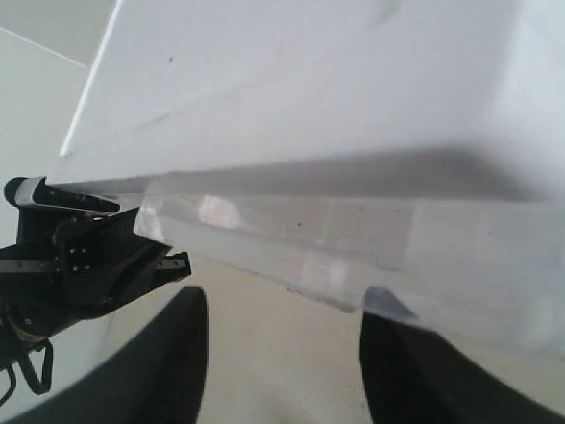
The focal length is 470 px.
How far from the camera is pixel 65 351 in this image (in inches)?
34.42

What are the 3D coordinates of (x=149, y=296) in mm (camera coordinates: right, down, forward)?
(-219, 139, 792)

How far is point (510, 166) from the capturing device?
0.051 m

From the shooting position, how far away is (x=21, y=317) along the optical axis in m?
0.351

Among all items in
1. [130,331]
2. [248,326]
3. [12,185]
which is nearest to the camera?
[12,185]

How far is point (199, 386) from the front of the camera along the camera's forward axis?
4.29 inches

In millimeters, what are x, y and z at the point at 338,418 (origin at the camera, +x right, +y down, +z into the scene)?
(43, 157, 368)

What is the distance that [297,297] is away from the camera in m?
0.458

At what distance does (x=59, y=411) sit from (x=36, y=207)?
34.1 cm

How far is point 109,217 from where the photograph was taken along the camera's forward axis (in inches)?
12.41

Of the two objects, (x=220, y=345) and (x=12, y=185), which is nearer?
(x=12, y=185)

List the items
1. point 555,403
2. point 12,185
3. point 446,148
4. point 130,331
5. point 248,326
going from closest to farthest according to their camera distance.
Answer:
point 446,148 < point 555,403 < point 12,185 < point 248,326 < point 130,331

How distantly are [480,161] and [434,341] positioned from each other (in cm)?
5.2

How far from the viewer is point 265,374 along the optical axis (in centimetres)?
46.2

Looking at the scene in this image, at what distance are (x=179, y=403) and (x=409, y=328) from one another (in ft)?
0.154

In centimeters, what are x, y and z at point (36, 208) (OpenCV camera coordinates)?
(-18.9, -0.3, 37.0)

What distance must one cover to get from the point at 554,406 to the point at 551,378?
0.044ft

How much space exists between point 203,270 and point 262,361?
0.212 metres

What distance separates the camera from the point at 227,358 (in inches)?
20.81

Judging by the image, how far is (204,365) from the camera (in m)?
0.113

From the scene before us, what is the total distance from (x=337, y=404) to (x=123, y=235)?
0.680 ft

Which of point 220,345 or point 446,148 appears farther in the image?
point 220,345

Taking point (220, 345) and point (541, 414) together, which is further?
point (220, 345)
